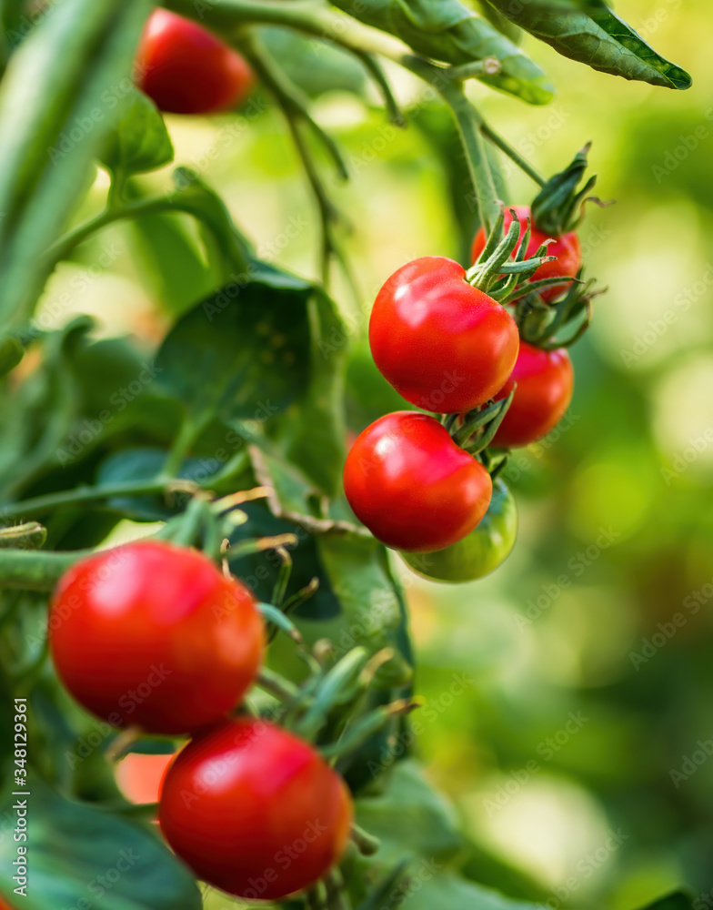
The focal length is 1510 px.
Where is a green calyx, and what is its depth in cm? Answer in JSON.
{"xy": [510, 263], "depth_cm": 35.8}
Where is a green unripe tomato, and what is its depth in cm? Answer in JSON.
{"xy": [474, 545], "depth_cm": 38.4}
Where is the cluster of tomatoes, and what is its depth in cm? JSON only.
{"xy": [466, 396], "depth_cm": 35.7}
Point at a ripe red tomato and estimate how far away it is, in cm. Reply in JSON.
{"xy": [155, 637], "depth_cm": 31.7}
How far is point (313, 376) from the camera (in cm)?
47.7
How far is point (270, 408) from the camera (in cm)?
48.2
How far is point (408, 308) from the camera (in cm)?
35.9
